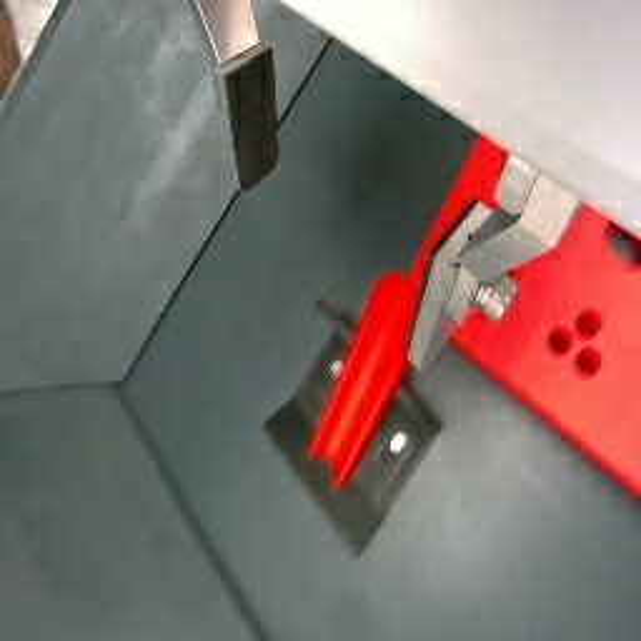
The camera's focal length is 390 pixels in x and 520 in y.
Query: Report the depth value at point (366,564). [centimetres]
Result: 35.0
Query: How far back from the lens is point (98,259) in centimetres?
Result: 42.5
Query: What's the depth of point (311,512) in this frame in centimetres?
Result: 37.3
